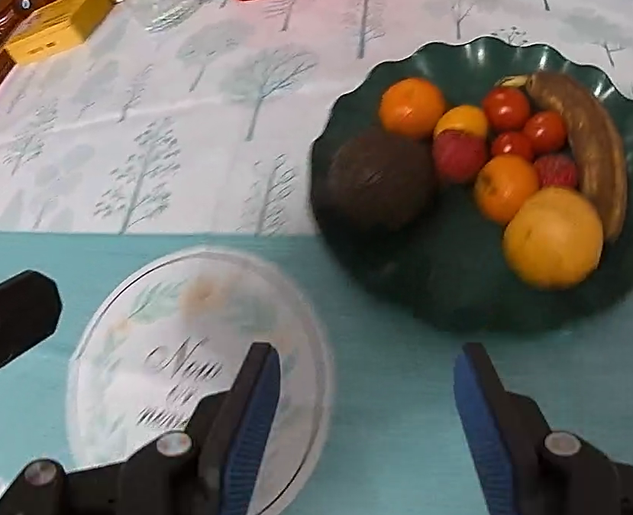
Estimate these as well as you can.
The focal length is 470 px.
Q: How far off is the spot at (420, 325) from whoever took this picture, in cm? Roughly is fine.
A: I'd say 27 cm.
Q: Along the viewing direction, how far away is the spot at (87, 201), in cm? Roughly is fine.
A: 40 cm, roughly.
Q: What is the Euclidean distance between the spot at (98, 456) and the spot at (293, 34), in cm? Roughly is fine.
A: They're about 42 cm apart.
